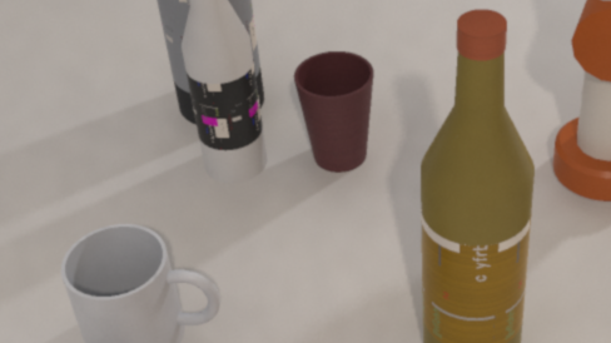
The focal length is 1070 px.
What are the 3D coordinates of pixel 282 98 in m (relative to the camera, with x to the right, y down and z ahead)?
(-0.024, -0.075, 1.097)

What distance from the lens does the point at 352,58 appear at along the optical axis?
981mm

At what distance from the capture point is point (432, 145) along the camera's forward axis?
703 mm

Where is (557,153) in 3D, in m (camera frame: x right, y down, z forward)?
(0.227, -0.016, 0.951)

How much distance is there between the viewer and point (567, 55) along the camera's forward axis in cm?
111.3

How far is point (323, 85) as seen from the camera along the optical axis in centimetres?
100.1

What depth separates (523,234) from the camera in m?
0.720

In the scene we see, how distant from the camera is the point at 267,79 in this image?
1.124 m

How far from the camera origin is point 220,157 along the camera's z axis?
0.984 m

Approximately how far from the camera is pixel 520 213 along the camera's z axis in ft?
2.296

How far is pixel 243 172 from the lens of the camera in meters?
0.997

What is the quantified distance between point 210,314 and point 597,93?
0.371 meters

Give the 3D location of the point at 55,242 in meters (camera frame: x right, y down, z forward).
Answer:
(-0.223, 0.063, 0.963)
